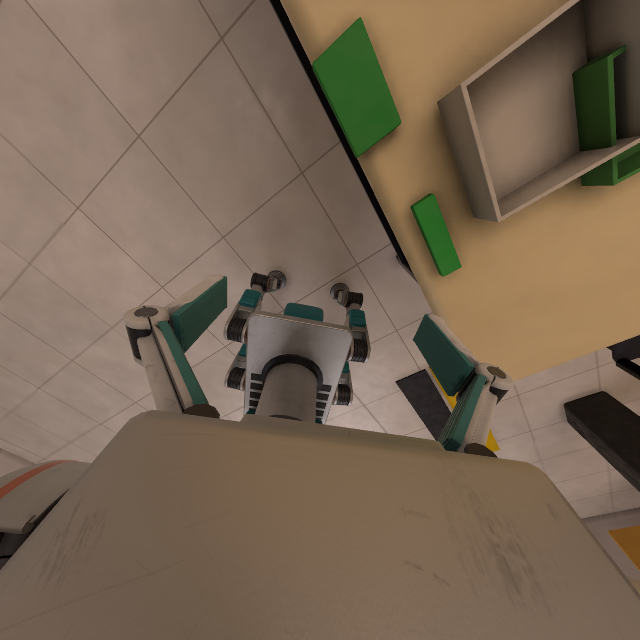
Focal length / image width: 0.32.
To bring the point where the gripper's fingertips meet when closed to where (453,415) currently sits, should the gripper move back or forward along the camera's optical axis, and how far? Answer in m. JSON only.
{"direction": "back", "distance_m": 0.066}

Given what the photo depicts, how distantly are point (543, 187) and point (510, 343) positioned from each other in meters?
0.276

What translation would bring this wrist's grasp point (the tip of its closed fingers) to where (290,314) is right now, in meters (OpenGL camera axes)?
(-0.094, 0.009, -0.531)

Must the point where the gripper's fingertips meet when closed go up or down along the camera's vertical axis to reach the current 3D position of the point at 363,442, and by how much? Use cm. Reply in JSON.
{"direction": "down", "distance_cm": 3.5}

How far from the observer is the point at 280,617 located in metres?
0.029

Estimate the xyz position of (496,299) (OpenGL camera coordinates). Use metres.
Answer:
(0.301, 0.035, -0.393)

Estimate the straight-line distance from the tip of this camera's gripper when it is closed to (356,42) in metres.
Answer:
0.289

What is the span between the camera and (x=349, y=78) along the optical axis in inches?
9.91

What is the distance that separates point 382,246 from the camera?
1.071m

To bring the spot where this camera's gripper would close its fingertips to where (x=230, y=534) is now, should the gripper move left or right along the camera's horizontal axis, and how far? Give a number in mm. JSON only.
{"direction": "left", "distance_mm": 18}

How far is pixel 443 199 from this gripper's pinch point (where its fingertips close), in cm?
27.5

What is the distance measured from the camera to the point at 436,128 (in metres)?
0.283

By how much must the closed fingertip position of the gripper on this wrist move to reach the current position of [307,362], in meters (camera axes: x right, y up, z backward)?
(-0.042, -0.136, -0.522)

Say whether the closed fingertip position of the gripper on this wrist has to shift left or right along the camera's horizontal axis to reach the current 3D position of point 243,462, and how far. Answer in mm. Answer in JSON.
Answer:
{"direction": "left", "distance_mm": 19}

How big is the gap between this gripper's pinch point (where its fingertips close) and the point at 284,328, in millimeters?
489

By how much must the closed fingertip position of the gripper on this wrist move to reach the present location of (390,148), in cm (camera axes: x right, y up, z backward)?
(8.5, 21.1, -12.1)

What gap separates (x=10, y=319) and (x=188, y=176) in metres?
1.405

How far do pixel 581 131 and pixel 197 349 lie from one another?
158.8cm

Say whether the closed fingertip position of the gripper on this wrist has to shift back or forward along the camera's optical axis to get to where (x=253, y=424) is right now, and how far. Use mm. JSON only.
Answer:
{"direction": "back", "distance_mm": 121}

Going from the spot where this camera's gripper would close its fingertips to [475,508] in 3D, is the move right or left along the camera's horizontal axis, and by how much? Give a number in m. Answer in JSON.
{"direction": "right", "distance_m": 0.025}
